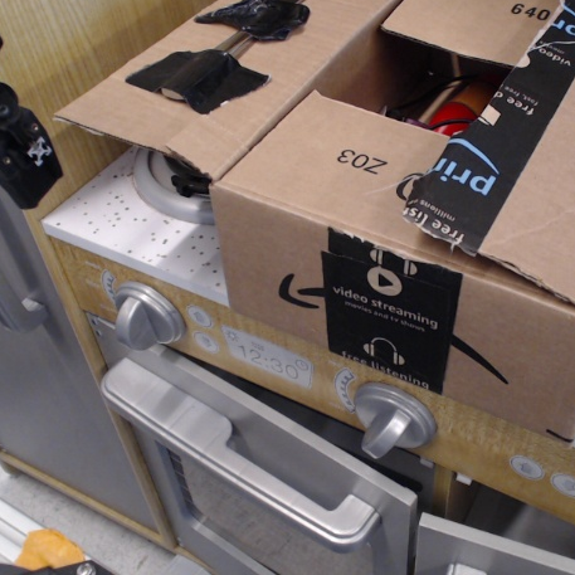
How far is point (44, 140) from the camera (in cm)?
33.8
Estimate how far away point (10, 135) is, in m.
0.332
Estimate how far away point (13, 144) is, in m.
0.335
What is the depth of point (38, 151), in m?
0.337
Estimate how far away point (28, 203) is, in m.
0.366
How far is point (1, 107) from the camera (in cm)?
32.1
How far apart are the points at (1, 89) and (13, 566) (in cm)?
19.3
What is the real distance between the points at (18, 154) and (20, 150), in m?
0.006
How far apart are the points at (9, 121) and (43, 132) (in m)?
0.032
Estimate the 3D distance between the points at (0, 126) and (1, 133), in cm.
1.1
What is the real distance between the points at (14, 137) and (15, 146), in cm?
0.4
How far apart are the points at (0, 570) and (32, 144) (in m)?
0.176
